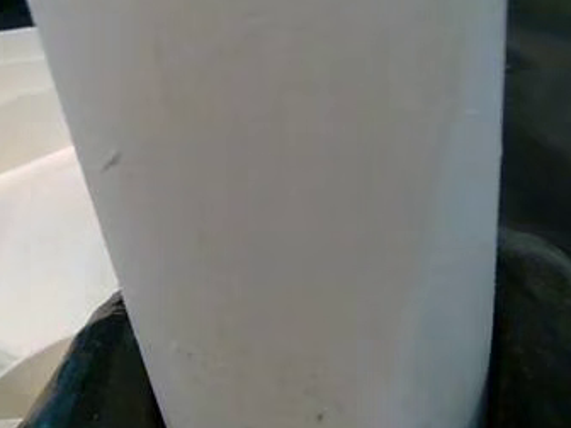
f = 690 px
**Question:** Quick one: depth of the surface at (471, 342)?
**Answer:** 7 centimeters

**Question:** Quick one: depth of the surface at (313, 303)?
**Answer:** 6 centimeters

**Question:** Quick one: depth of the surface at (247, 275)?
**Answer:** 6 centimeters

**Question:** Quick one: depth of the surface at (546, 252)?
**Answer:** 8 centimeters

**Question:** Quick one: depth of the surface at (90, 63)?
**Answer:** 5 centimeters

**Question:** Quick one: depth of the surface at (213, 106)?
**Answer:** 5 centimeters

